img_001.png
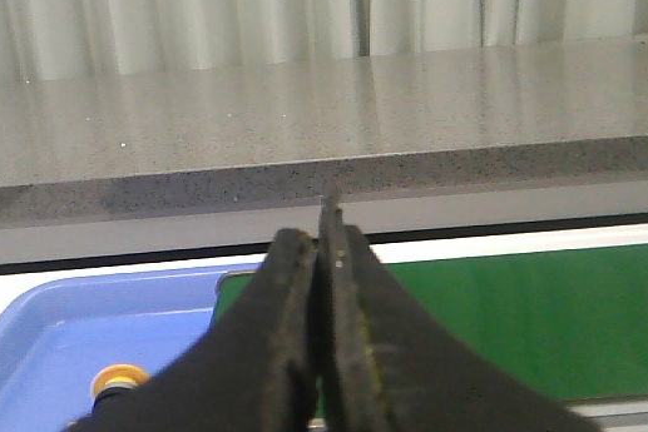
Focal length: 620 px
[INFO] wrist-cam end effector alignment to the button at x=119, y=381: 5 inches left, 8 inches down
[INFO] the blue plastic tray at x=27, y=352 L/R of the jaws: left
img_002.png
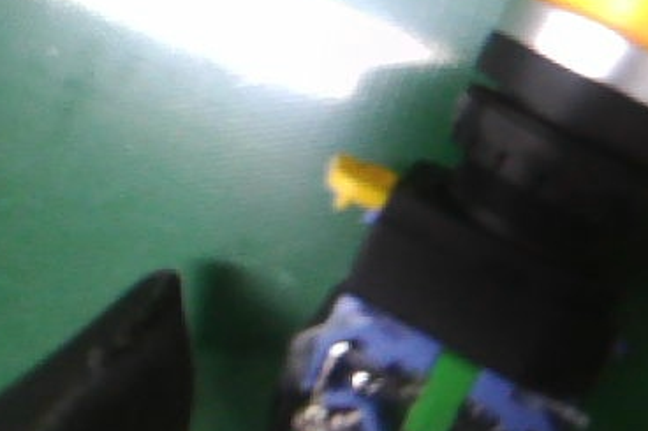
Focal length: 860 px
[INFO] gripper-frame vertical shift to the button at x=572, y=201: 1 inch up
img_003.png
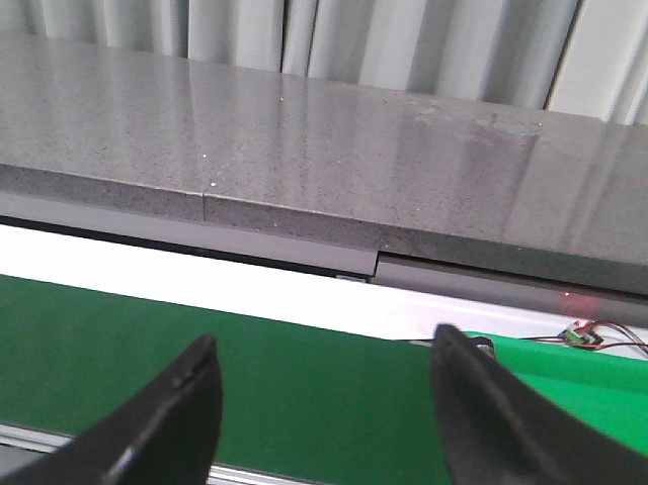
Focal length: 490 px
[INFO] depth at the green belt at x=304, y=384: 16 inches
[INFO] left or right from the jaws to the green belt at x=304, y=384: left
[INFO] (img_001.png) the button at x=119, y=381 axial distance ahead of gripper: 8 inches
